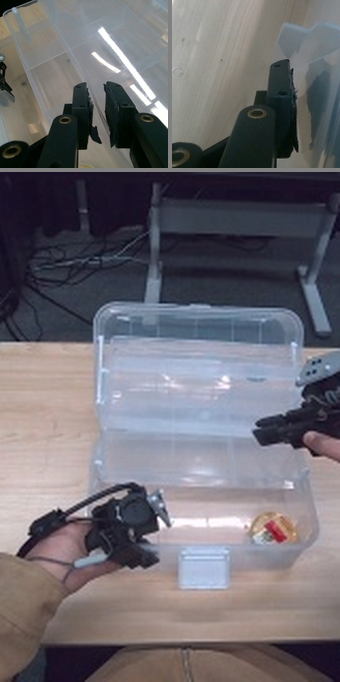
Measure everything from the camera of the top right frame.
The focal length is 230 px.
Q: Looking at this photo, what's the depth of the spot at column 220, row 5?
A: around 15 cm
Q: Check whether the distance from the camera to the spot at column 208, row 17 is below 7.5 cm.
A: no
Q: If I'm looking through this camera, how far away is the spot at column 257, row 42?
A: around 15 cm
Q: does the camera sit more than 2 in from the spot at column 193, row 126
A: yes
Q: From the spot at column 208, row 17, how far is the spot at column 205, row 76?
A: around 4 cm
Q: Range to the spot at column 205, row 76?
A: around 15 cm
